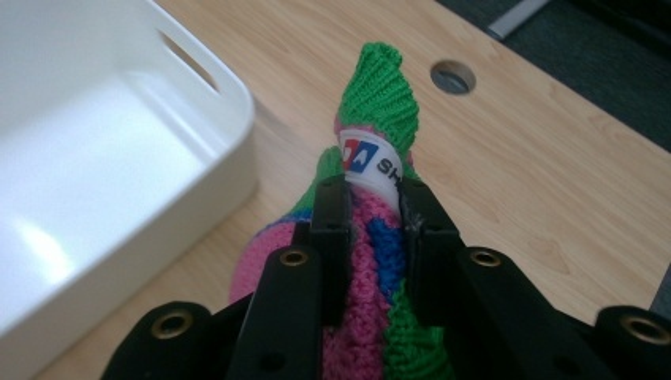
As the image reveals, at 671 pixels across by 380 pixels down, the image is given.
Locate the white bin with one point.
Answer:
(95, 159)

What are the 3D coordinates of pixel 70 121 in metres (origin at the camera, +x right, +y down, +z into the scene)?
(-0.235, -0.061, 0.303)

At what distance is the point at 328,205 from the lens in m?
0.087

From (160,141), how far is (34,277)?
0.136 metres

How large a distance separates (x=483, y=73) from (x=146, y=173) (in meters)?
0.350

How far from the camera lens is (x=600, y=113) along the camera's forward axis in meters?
0.365

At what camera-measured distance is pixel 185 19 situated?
0.367 metres

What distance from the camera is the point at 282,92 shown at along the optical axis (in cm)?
33.6

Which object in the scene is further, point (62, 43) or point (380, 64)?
point (62, 43)

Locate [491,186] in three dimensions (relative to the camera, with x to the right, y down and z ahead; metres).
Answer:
(0.143, -0.003, 0.314)

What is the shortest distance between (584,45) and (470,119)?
147.0 centimetres

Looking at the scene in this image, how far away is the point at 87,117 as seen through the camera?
0.305 meters

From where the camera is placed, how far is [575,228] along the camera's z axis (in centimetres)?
30.4

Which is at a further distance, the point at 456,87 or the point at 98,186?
the point at 456,87

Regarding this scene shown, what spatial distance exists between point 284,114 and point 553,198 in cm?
26.1

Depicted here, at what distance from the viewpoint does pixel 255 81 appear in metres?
0.339

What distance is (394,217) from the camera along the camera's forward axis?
9.5cm

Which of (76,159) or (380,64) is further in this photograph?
(76,159)
